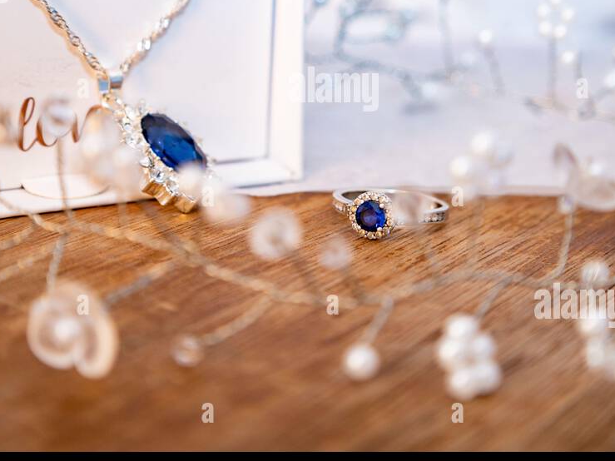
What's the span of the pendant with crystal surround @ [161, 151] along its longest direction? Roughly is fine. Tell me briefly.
1 in.
